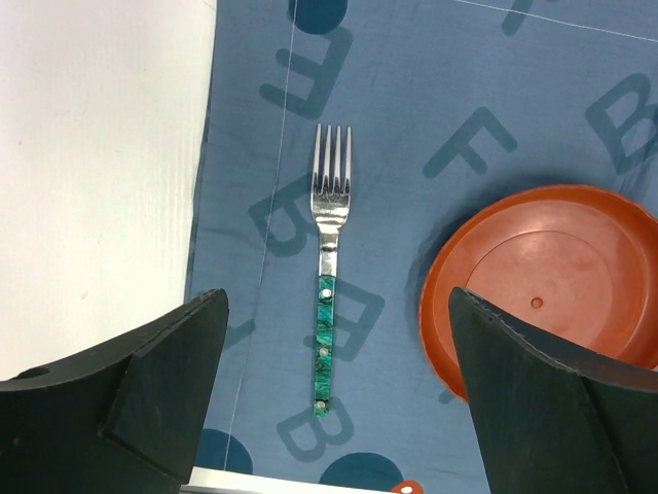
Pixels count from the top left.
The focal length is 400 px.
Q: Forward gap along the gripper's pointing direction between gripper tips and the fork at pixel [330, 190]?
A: 116 millimetres
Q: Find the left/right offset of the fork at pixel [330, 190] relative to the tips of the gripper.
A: 5 millimetres left
